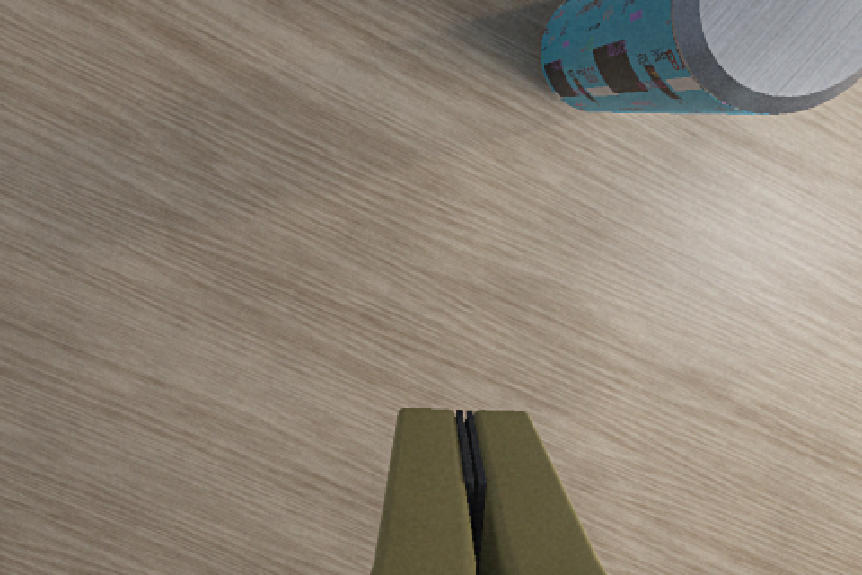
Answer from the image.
### What's the sideways correction so the jaws line up with the can at (719, 15) (mm)? Leave out the unit. Positive means left.
-60

### What's the sideways correction so the jaws line up with the spot at (266, 171) (mm)? Leave out the unit. Positive means left.
+75

### What's the sideways correction so the jaws line up with the spot at (117, 487) (mm)? Leave out the unit. Positive means left.
+165

### What's the sideways correction so the jaws line up with the spot at (94, 53) (mm)? Leave out the unit. Count left as positive.
+149

